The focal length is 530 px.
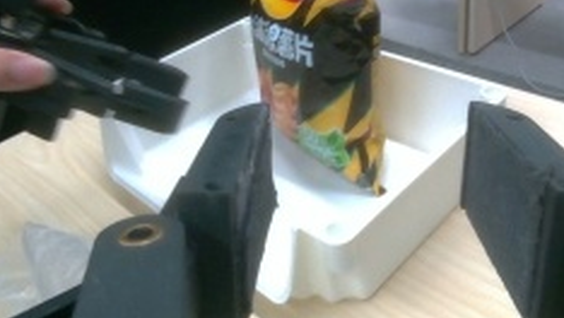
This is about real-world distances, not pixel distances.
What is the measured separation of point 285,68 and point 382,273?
168 millimetres

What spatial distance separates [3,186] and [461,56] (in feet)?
5.41

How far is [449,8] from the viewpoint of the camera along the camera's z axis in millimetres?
2153

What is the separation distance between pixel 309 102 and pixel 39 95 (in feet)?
0.60

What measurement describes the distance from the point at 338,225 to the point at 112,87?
7.53 inches

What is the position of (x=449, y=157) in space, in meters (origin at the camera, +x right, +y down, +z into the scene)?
(0.110, -0.001, 0.340)

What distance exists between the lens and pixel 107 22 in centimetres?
140.0

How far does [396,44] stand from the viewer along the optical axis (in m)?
1.97

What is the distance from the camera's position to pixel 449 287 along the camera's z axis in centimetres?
34.3

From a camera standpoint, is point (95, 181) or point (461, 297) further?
point (95, 181)

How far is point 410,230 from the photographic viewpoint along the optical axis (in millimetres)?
345

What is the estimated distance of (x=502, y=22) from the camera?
187.2 cm

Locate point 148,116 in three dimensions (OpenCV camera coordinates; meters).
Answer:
(-0.080, -0.026, 0.320)

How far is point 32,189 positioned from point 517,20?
192.9cm

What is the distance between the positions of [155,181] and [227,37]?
16.5cm

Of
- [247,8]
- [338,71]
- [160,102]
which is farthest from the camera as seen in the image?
[247,8]

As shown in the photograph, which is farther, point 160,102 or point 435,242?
point 435,242

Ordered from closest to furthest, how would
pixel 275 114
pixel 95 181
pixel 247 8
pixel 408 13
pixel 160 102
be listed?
pixel 160 102 → pixel 275 114 → pixel 95 181 → pixel 247 8 → pixel 408 13

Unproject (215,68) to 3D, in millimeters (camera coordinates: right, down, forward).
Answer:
(-67, -93, 539)

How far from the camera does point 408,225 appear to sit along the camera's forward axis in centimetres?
33.9

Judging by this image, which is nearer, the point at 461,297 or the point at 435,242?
the point at 461,297

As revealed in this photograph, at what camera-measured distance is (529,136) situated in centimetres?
8.4

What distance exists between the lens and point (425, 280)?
351mm
